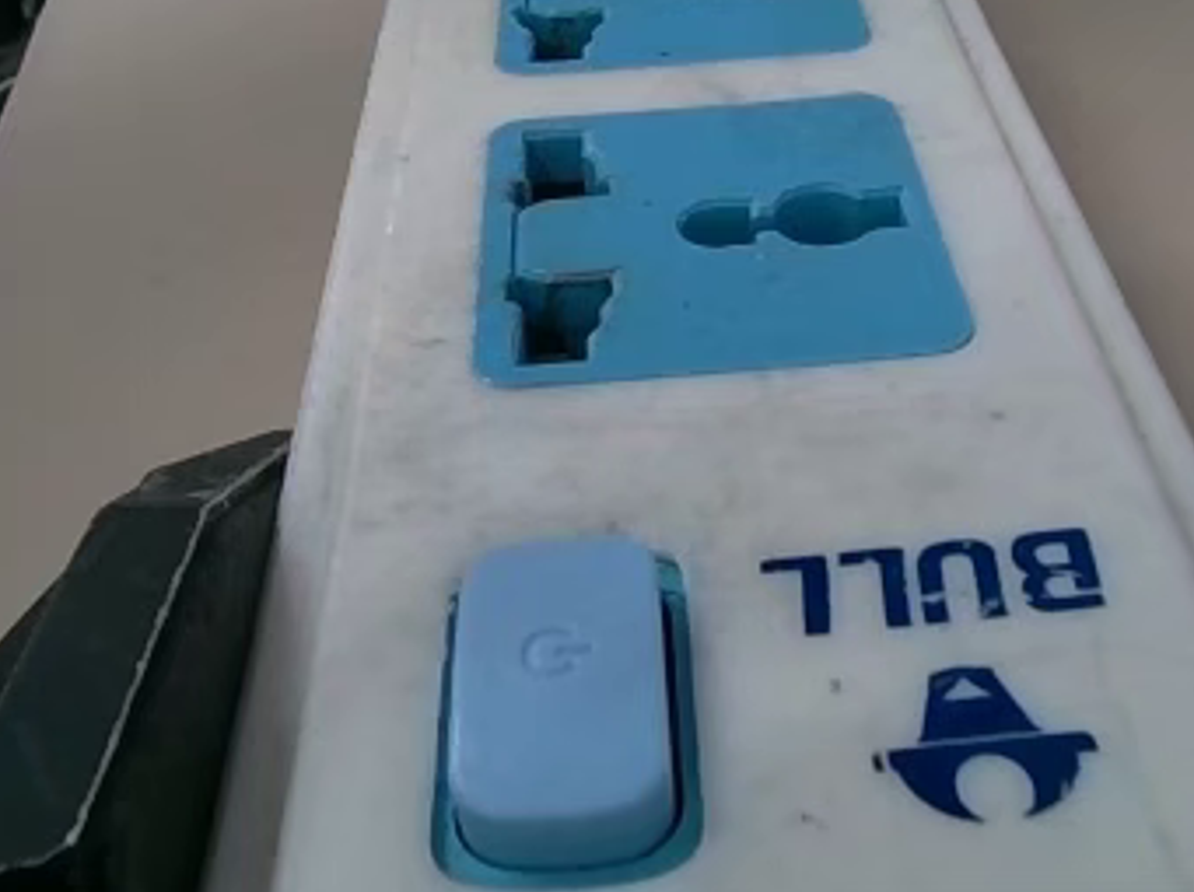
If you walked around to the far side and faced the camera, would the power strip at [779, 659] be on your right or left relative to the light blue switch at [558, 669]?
left
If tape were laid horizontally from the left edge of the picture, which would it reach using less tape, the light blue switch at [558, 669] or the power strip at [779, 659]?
the light blue switch
